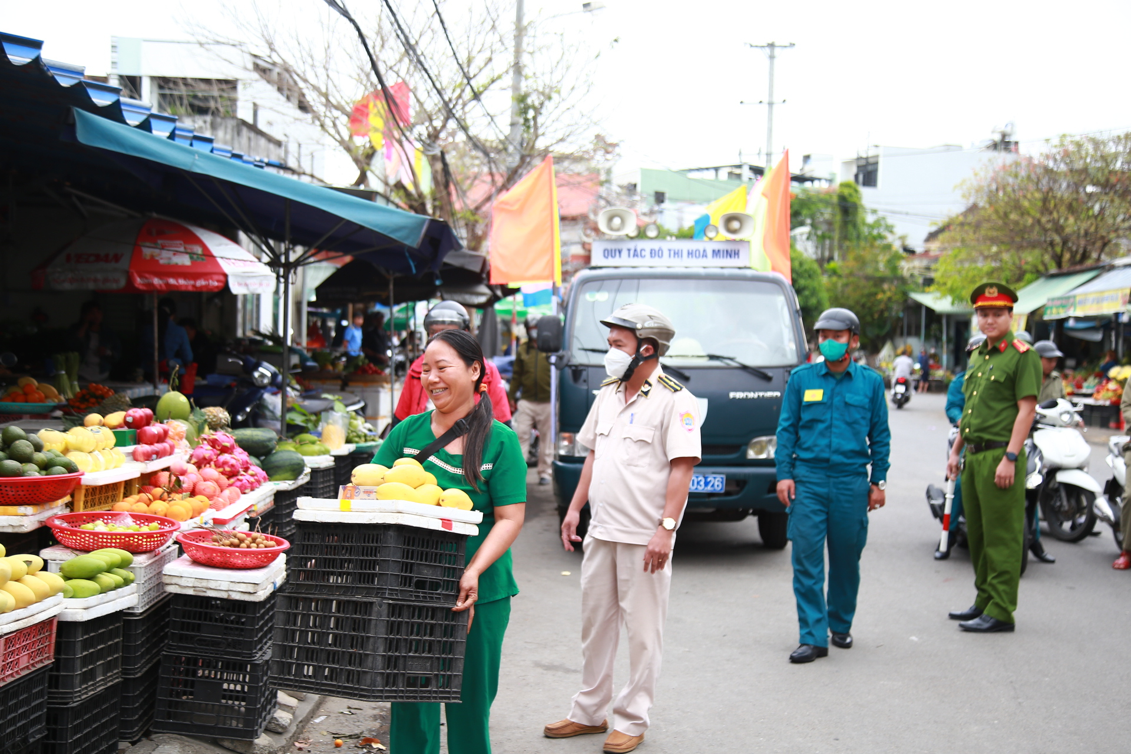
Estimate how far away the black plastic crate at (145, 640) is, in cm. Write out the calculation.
Edge pixels: (169, 594), (123, 676)
True span ≈ 39.5 cm
Apparent span = √((169 - 123)² + (676 - 594)²) = 94 px
Focal length ≈ 920 px
Depth = focal length × true span / apparent span = 920 × 39.5 / 94 = 386.6 cm
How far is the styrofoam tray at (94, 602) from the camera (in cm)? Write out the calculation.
Edge pixels: (58, 614), (138, 597)
True span ≈ 30.5 cm
Apparent span = √((138 - 58)² + (614 - 597)²) = 82 px
Depth = focal length × true span / apparent span = 920 × 30.5 / 82 = 342.2 cm
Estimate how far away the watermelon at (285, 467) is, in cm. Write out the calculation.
Edge pixels: (261, 465), (305, 465)
True span ≈ 31.5 cm
Apparent span = 305 - 261 = 44 px
Depth = focal length × true span / apparent span = 920 × 31.5 / 44 = 658.6 cm
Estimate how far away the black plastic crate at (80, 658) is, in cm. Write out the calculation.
Edge pixels: (75, 621), (75, 702)
True span ≈ 30.2 cm
Apparent span = 702 - 621 = 81 px
Depth = focal length × true span / apparent span = 920 × 30.2 / 81 = 343.0 cm
